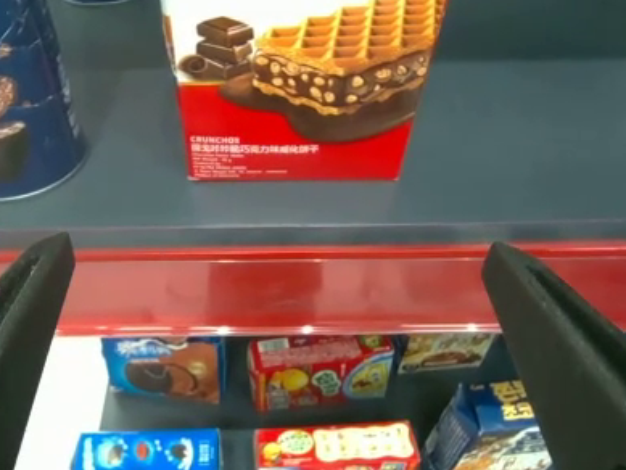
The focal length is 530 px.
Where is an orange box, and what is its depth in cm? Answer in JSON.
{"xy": [330, 459], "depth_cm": 49.5}
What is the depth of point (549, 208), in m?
0.216
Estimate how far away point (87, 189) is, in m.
0.232
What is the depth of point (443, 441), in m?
0.505
